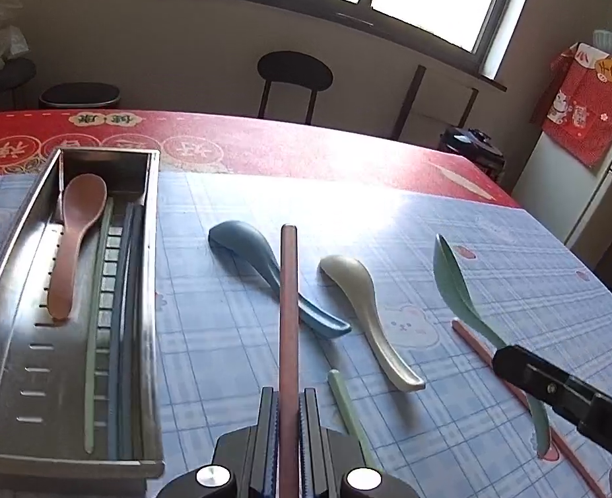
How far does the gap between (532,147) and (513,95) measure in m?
0.375

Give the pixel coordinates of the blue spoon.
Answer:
[270, 271]

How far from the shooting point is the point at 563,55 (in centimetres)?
152.6

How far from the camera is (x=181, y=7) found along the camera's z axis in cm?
102.8

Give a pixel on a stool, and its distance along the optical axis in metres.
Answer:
(293,73), 1.226 metres

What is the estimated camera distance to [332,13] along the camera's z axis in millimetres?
1219

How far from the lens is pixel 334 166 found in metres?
0.534

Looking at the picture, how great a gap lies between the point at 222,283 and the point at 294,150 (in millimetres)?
306

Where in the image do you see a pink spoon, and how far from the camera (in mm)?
[78, 238], 245 mm

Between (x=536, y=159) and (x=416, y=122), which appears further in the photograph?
(x=536, y=159)

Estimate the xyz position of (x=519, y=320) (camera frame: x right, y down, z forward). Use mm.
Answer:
(217, 66, 367)

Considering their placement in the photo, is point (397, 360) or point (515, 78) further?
point (515, 78)

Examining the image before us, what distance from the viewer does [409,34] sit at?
1493 mm

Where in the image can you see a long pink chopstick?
[290,304]

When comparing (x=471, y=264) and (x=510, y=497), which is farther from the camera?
(x=471, y=264)

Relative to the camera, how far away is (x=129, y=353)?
20.4cm

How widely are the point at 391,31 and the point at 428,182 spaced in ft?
3.398

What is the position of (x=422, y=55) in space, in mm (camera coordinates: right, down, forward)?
(464, -780, 1449)

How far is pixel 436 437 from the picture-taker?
22.2cm

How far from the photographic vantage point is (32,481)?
119 millimetres

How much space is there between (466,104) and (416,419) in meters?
1.760

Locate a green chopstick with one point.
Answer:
(91,370)

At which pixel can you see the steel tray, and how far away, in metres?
(26, 384), 0.168 metres
